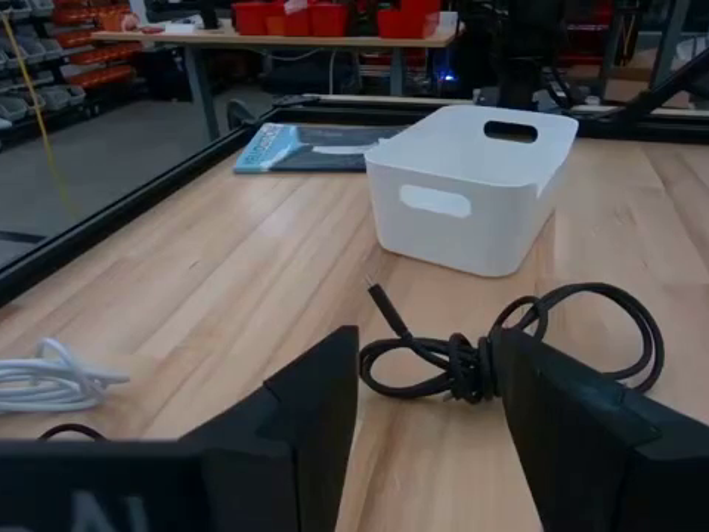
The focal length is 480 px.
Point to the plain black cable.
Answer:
(470, 368)

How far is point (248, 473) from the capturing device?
4.4 centimetres

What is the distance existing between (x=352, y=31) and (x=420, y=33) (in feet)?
1.167

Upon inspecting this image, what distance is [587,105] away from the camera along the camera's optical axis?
713 millimetres

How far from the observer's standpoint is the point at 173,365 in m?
0.310

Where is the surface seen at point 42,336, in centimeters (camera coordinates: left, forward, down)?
(21.3, 34.3, 4.8)

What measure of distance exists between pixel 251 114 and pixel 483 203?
499 millimetres

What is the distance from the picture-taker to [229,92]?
14.167 ft

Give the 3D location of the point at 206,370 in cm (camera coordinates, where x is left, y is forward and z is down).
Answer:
(9.2, 30.6, 6.5)

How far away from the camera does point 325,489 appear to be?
2.94 inches

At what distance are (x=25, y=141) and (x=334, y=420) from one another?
4.662 m

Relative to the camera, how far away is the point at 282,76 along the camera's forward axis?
337.8 cm

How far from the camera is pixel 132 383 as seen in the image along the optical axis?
299 mm

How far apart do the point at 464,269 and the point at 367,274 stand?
7.9 centimetres

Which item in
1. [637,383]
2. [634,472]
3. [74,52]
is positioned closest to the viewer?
[634,472]

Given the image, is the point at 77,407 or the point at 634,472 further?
the point at 77,407

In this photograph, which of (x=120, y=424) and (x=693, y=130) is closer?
(x=120, y=424)

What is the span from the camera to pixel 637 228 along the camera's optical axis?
0.426 meters
